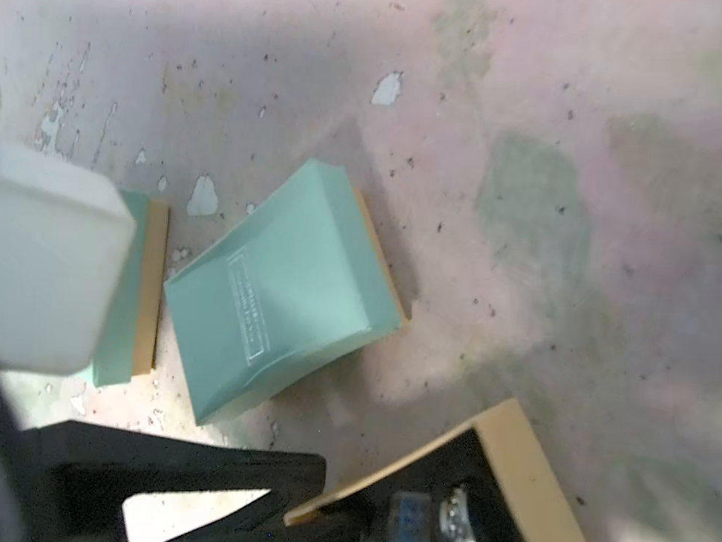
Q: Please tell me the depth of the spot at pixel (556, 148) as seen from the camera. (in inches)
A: Its depth is about 5.3 inches.
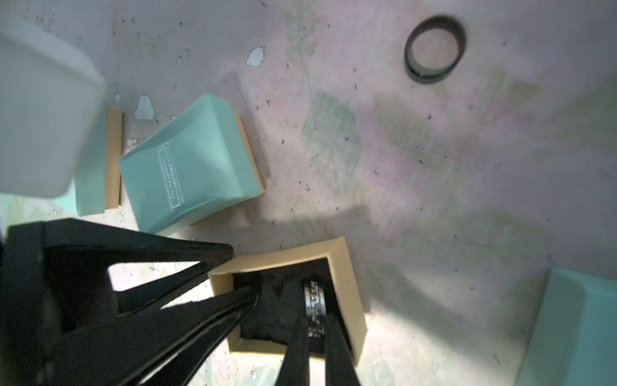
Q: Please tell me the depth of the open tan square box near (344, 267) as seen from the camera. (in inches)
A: Its depth is about 4.3 inches.
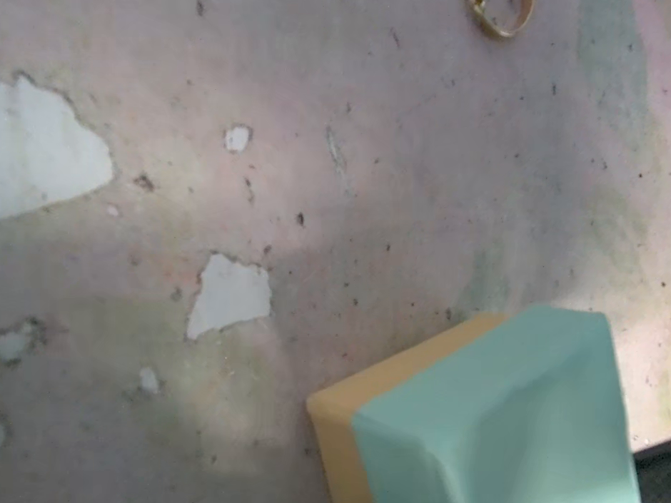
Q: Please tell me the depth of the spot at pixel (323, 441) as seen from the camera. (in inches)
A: Its depth is about 3.4 inches.
